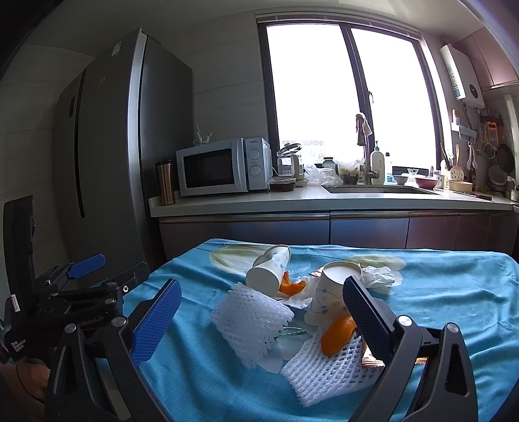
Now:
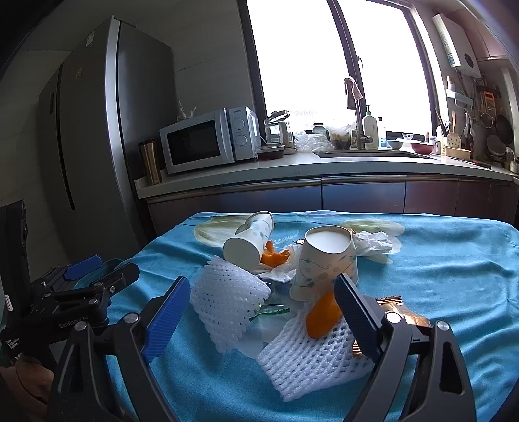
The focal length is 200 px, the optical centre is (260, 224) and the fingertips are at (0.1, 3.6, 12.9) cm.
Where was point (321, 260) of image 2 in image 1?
[336, 290]
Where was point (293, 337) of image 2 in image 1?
[310, 354]
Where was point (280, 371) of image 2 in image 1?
[302, 381]
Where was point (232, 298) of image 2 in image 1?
[258, 320]
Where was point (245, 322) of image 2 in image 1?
[270, 341]
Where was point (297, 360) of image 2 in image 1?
[315, 372]
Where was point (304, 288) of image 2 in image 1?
[319, 314]
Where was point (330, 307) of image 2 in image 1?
[342, 328]
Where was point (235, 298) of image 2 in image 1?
[261, 319]
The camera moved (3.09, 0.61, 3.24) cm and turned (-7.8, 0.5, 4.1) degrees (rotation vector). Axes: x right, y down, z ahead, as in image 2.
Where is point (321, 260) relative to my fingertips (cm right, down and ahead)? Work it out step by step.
Match in image 1: (336, 290)
Lens distortion: too large to triangulate
Estimated depth ≈ 19.0 cm
Right of the camera ≈ 6.1 cm
Down from the camera ≈ 3.5 cm
From the fingertips = (right, down, depth) - fingertips = (6.1, 3.5, 19.0) - (0.1, 3.6, 12.9) = (6.0, -0.1, 6.1) cm
Would closing now pinch that exact spot? no
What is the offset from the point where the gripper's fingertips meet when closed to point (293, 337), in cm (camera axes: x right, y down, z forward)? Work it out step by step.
Match in image 1: (310, 354)
Lens distortion: too large to triangulate
Estimated depth ≈ 16.3 cm
Right of the camera ≈ 3.1 cm
Down from the camera ≈ 10.4 cm
From the fingertips = (right, down, depth) - fingertips = (3.1, 10.4, 16.3) - (0.1, 3.6, 12.9) = (3.0, 6.8, 3.4) cm
Would closing now pinch that exact spot? no
